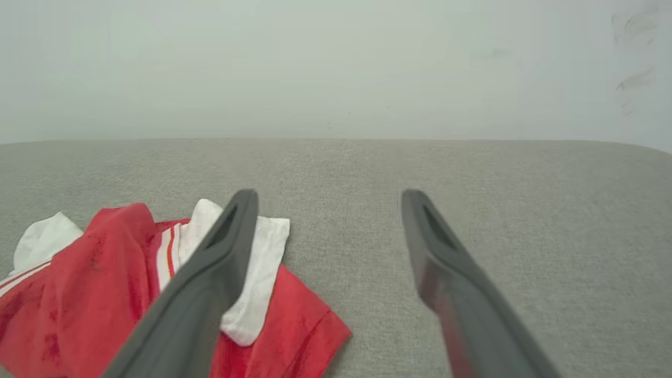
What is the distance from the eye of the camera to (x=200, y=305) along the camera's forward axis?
0.07m

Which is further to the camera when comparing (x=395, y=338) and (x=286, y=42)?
(x=286, y=42)

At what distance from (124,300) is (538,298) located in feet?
0.92

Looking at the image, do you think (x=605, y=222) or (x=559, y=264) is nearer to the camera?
(x=559, y=264)

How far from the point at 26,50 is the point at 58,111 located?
12.5 centimetres

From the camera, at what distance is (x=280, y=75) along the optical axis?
0.61 m

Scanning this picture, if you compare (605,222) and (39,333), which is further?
(605,222)

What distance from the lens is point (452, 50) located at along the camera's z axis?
1.800ft

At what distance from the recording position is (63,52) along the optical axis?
0.64m

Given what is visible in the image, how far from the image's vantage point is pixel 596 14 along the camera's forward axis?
495mm

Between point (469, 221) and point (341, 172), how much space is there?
0.476ft

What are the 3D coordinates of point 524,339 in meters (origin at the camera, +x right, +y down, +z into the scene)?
(0.034, 0.027, 0.065)

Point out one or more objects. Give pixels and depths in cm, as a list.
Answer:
- garment [90, 295]: 21.5 cm

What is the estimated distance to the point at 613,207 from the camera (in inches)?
13.27

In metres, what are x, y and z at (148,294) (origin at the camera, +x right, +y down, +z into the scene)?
(-0.126, 0.071, 0.239)

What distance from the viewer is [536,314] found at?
25.0 cm

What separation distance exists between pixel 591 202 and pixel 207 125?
1.990ft

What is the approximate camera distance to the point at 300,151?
1.508 feet
